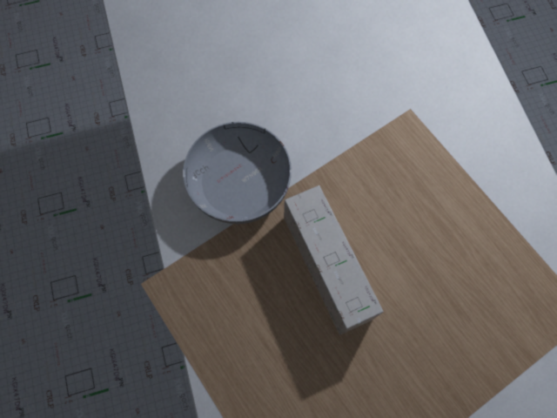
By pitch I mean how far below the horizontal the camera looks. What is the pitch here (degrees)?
71
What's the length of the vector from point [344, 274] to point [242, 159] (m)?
0.205
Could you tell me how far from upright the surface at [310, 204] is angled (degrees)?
90
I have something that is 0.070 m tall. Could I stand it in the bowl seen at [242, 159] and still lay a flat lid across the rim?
no
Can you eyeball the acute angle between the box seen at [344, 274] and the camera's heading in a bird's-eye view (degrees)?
25
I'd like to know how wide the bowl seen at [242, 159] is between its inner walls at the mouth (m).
0.125
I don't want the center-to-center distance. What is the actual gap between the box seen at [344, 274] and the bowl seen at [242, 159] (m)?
0.008
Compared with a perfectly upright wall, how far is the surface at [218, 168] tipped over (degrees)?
90
